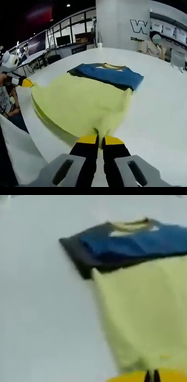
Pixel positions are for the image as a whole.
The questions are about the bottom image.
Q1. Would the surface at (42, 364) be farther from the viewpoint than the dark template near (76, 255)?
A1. no

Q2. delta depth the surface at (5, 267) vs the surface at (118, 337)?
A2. ~12.7 cm

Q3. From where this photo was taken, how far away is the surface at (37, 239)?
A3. ~40.3 cm

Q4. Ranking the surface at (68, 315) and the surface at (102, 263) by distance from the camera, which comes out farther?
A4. the surface at (102, 263)

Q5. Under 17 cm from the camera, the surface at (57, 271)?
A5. no

